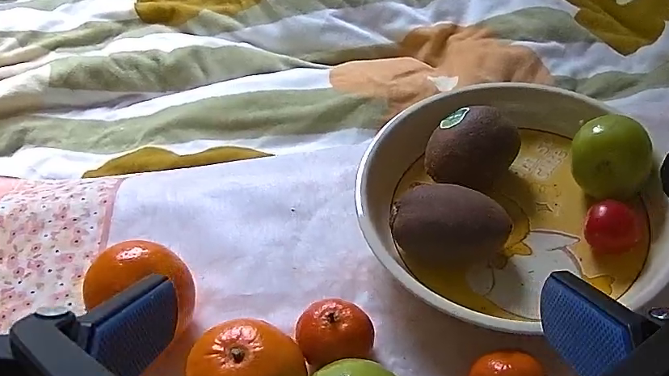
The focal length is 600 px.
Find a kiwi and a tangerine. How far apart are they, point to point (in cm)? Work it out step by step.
Kiwi: pixel (473, 146), depth ≈ 35.9 cm
Tangerine: pixel (244, 373), depth ≈ 25.3 cm
Difference in the image plane ≈ 15.7 cm
Depth difference = 35.9 - 25.3 = 10.6 cm
Straight-line distance = √(difference in the image plane² + depth difference²) = √(15.7² + 10.6²) = 18.9 cm
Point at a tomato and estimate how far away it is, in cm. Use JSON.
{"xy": [612, 226], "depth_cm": 31.9}
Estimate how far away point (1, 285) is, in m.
0.345
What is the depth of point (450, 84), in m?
0.770
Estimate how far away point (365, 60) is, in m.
0.826
